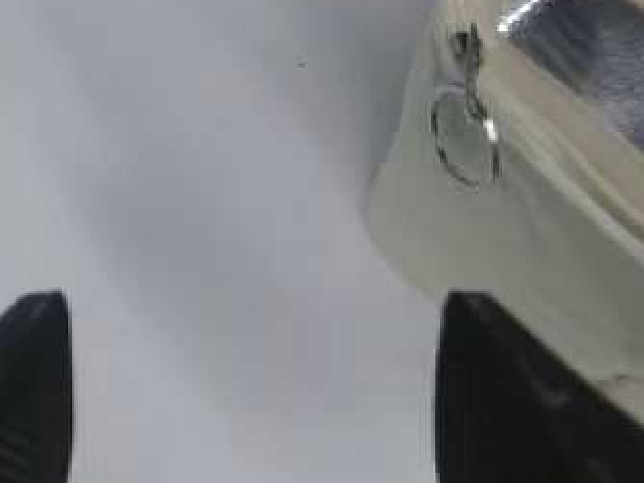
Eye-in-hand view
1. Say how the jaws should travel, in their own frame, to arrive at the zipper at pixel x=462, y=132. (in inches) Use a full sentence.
You'd move 2.2 inches to the right, 0.8 inches down and 5.2 inches forward.
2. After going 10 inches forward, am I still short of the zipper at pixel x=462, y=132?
No
